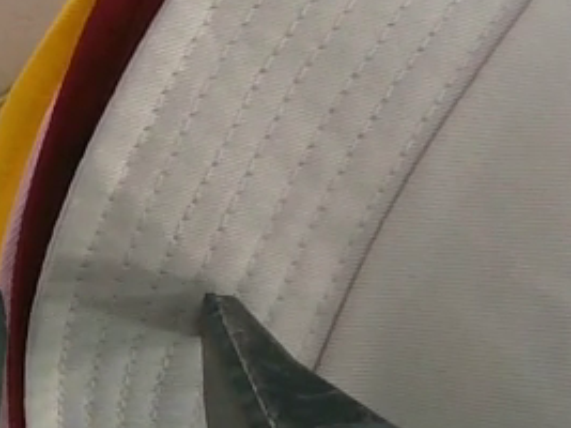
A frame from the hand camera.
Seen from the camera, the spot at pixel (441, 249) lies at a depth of 141 millimeters.
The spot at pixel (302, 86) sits 142 millimeters from the camera.
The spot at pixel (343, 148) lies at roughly 143 millimeters from the camera.
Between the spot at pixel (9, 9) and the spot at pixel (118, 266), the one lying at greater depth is the spot at pixel (9, 9).
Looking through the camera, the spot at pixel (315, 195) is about 143 millimeters away.
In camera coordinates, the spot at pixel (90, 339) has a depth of 147 millimeters.
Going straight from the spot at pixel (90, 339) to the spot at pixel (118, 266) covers 16 millimeters.
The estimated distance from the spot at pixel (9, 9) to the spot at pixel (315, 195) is 165 millimeters.
